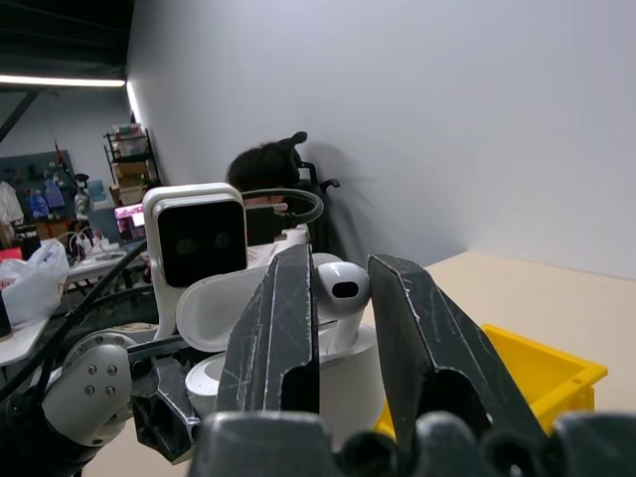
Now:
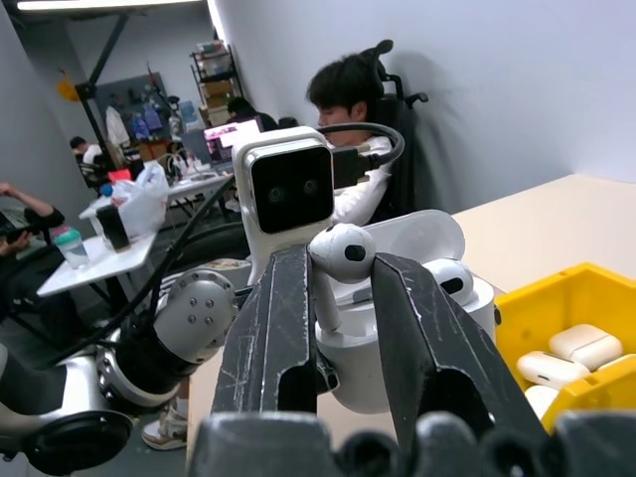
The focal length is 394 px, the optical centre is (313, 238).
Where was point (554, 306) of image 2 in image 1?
hidden
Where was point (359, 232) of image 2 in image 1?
moved
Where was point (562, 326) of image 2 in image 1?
hidden
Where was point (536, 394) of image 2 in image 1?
hidden
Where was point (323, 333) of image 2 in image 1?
hidden
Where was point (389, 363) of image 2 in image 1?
on the gripper
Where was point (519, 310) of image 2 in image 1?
hidden
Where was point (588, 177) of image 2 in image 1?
[480, 253]
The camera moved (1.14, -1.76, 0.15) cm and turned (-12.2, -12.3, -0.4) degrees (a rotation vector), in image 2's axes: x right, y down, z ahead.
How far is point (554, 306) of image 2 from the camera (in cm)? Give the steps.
In image 1: hidden, so can't triangulate
Depth ≈ 34.7 cm
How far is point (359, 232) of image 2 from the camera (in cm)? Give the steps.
In image 1: it moved, so can't triangulate
Depth ≈ 9.9 cm
